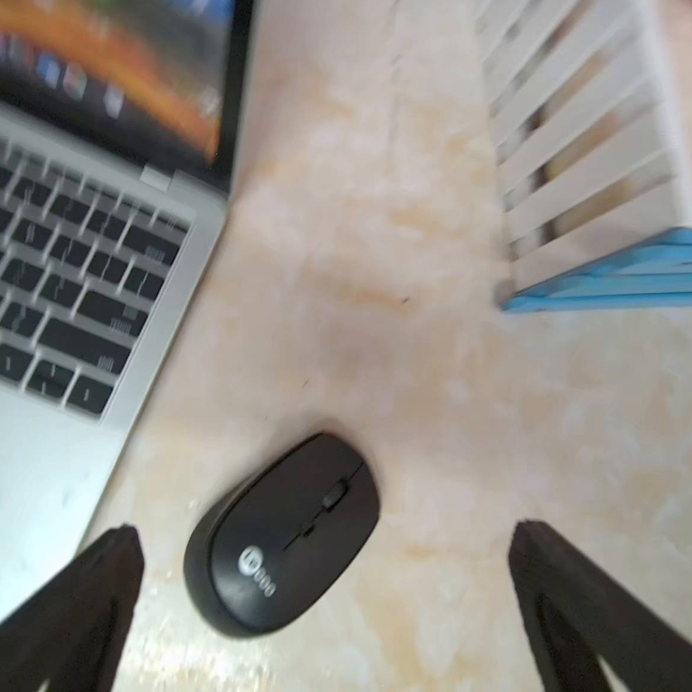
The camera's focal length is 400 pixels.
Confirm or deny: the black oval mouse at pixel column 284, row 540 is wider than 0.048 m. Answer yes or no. Yes.
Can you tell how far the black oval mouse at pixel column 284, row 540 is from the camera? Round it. 18 cm.
